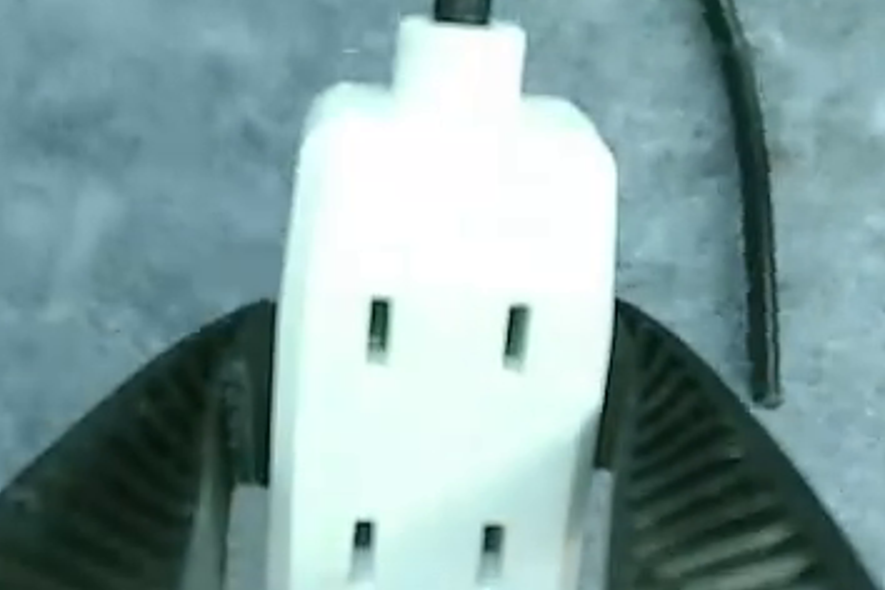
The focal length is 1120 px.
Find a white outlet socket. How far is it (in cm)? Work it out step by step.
Position in the image: (438, 361)
Opposite edges: (278, 312), (610, 335)
Apparent size = sqrt((610 - 278)^2 + (335 - 312)^2) = 333 px
True size ≈ 3.2 cm
Distance from the camera = focal length * true size / apparent size = 1120 * 3.2 / 333 = 10.8 cm
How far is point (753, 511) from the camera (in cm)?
9.3
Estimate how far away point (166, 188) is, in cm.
14.0
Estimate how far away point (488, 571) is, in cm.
11.2
